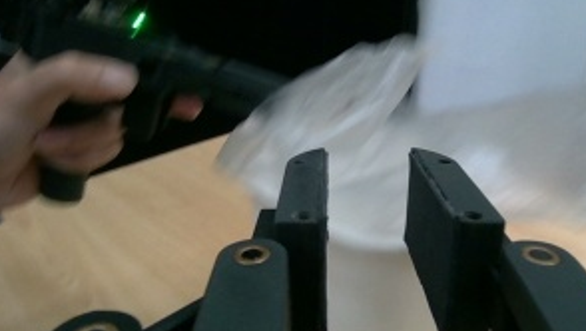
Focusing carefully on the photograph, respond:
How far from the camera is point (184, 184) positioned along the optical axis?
55.3cm

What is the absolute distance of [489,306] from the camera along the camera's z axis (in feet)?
0.242

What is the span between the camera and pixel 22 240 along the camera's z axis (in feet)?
1.488

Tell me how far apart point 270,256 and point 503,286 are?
1.50 inches

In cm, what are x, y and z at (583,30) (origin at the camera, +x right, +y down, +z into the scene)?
(106.6, -49.5, 149.3)

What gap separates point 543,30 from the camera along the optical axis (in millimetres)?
1570

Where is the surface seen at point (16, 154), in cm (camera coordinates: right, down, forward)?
(-14.3, -0.6, 23.7)

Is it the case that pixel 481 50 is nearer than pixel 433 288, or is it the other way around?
pixel 433 288

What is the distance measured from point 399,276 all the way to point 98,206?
0.412 metres

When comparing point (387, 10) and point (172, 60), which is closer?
point (172, 60)

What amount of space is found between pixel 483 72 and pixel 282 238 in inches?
75.67

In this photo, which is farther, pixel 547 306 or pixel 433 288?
pixel 433 288

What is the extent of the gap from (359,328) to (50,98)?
187 millimetres

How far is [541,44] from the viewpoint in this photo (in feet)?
5.229

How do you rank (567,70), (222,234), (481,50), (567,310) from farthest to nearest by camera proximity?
1. (481,50)
2. (567,70)
3. (222,234)
4. (567,310)

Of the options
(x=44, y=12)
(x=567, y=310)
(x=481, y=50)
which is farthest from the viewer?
(x=481, y=50)

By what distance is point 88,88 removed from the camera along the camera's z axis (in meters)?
0.212

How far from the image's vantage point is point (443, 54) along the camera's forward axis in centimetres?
184.7

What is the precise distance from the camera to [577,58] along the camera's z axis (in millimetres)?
1541

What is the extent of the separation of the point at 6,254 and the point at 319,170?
0.442 m

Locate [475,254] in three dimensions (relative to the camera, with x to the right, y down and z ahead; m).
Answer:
(0.031, 0.015, 0.072)

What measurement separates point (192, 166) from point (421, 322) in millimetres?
436

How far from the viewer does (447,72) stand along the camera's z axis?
186.8 cm
